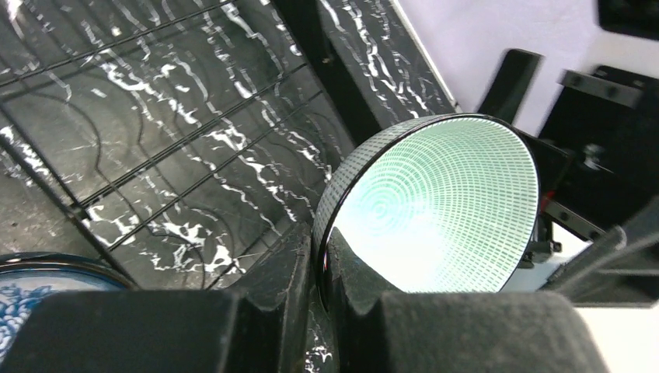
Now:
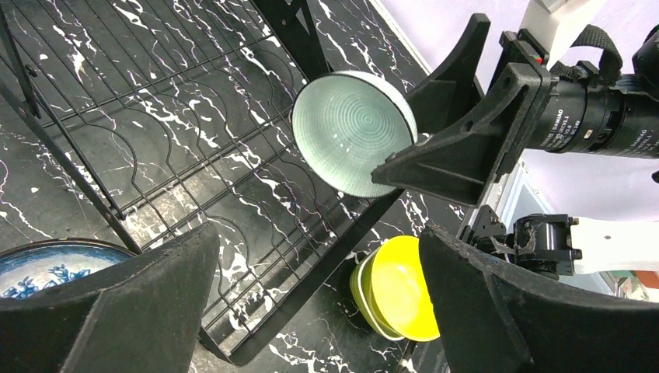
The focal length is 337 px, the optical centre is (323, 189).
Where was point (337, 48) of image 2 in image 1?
[328, 11]
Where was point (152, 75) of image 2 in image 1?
[115, 31]
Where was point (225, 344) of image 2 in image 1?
hidden
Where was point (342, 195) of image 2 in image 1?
[329, 177]
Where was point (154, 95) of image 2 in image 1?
[117, 57]
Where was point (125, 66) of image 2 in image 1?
[79, 16]
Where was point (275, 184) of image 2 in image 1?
[261, 167]
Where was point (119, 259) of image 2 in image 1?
[91, 280]
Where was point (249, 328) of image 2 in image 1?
hidden
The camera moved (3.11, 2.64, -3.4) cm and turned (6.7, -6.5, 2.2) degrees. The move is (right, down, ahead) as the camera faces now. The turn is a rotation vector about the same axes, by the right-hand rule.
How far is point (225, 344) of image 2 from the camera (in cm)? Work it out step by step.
In image 1: hidden, so can't triangulate
Depth: about 32.2 cm
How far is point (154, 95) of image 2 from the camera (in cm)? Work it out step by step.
In image 1: (117, 57)
Lens distortion: small
Without the rotation = (117, 57) rotated by (-6.7, 6.5, -2.2) degrees = (169, 113)
Parallax in y = 113 - 95 = 18 px
Pixels from centre = 113 - 189 = -76 px
Depth = (focal length * move down - pixels from centre * move ahead) / parallax = (337 * 2.64 - (-76) * (-3.4)) / 18 = (889.68 - 258.4) / 18 = 631.28 / 18 = 35.1 cm
